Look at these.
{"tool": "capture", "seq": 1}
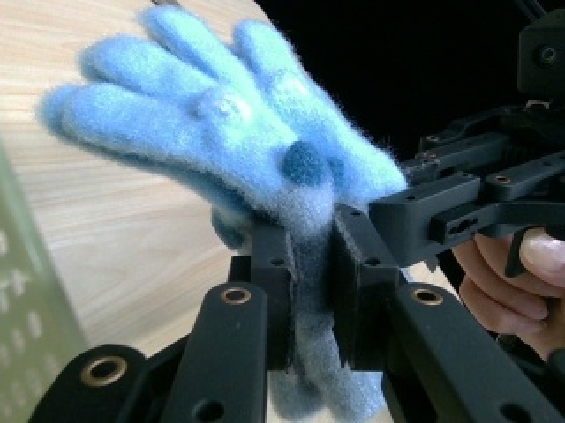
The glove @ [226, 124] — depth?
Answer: 0.087 meters
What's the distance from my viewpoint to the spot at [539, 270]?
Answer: 0.153 meters
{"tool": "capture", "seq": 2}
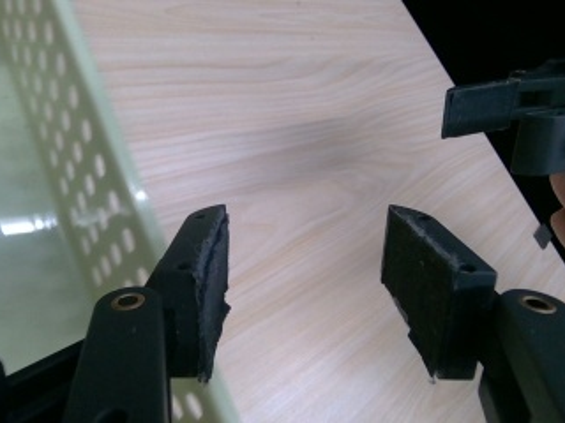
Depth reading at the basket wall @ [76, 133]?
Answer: 0.148 meters
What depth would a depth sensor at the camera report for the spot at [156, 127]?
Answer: 0.240 meters
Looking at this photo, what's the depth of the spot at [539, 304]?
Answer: 0.066 meters
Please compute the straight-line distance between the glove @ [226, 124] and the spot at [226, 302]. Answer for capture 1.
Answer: 0.041 meters
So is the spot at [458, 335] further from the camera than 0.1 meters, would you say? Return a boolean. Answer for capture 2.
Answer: false
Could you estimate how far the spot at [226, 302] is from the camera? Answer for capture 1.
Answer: 0.067 meters
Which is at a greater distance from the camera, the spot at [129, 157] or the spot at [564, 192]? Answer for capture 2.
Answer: the spot at [564, 192]
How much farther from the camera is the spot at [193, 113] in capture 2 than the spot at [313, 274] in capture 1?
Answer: 0.167 meters
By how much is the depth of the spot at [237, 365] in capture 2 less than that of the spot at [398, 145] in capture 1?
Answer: 0.421 meters
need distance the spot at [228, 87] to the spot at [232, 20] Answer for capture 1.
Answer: 0.496 meters
